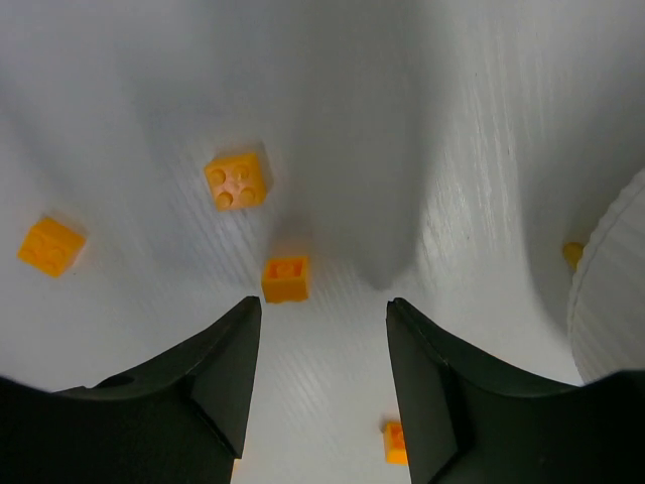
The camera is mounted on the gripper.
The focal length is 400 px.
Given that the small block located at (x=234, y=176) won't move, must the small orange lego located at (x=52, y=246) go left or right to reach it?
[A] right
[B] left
A
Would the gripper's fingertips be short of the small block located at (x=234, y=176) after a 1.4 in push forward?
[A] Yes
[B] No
B
